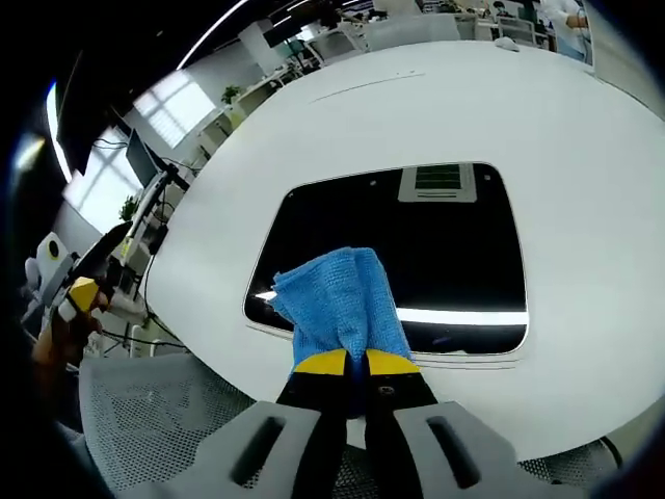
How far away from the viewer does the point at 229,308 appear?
206 mm

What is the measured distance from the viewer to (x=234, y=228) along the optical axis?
0.278 metres

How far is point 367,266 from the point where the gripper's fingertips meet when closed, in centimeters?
4.7

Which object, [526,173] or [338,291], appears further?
[526,173]

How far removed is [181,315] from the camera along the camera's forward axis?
243mm

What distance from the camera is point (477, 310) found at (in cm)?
11.6

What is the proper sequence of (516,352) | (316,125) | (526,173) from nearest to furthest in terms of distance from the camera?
(516,352) → (526,173) → (316,125)

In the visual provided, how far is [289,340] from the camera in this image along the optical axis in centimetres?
16.0

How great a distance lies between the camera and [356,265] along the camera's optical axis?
0.423ft

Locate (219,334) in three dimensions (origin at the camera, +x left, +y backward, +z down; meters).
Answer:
(0.136, -0.193, 0.088)

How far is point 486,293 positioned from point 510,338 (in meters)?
0.034

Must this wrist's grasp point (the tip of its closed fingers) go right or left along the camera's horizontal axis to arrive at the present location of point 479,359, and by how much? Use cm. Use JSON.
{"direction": "right", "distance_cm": 6.9}

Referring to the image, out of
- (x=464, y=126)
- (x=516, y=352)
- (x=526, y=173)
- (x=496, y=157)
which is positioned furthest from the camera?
(x=464, y=126)

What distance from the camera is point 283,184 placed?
277 millimetres

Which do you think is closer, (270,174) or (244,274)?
(244,274)

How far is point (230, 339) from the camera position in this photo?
0.604 feet

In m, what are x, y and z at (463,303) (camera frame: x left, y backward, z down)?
(-0.074, -0.122, 0.032)

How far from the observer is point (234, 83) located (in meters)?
3.683

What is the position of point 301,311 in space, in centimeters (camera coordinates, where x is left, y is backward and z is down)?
(2.6, -12.4, 3.5)

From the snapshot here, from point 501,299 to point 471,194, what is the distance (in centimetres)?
8.9

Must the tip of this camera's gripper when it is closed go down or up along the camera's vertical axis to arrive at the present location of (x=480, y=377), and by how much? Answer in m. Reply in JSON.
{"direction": "down", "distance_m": 0.020}

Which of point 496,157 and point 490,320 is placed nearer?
point 490,320

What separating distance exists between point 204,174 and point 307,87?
18.05 inches

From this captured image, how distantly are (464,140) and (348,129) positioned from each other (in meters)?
0.171

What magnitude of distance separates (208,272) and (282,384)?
7.70 inches

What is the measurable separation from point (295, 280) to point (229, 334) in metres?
0.126

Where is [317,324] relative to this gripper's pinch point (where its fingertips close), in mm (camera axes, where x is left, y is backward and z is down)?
(28, 9, -14)
